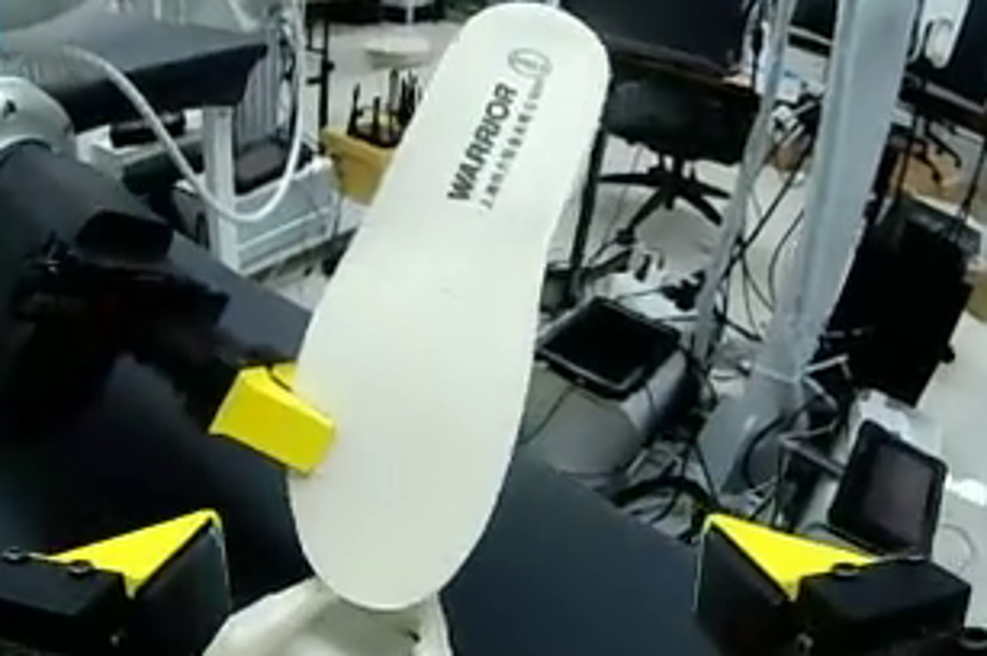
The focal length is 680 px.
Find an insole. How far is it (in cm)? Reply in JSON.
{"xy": [419, 336], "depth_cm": 24.0}
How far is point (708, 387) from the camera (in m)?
1.295
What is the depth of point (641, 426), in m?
1.128
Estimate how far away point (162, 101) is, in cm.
122.4
